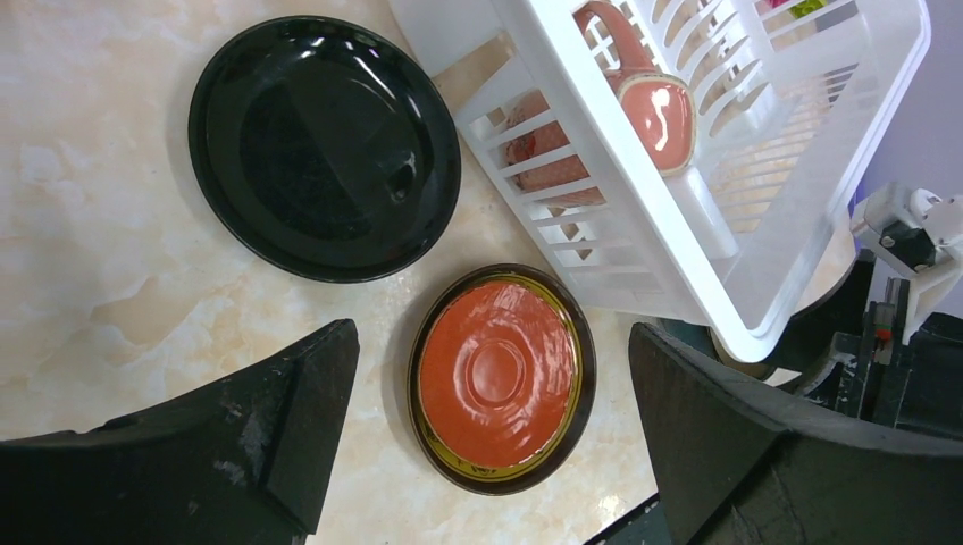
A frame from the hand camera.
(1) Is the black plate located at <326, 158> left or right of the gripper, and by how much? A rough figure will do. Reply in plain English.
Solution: The left/right displacement of the black plate located at <326, 158> relative to the tool tip is 93 mm to the left.
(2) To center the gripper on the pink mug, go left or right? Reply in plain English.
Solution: Measured against the claw, the pink mug lies right.
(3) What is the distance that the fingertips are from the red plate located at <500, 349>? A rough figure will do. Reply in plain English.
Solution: Measured at the fingertips, my distance to the red plate located at <500, 349> is 175 mm.
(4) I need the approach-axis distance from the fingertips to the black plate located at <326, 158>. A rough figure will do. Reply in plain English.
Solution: The forward distance from the fingertips along the gripper's axis to the black plate located at <326, 158> is 147 mm.
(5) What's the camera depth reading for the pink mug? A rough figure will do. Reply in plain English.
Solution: The range from the camera to the pink mug is 234 mm.
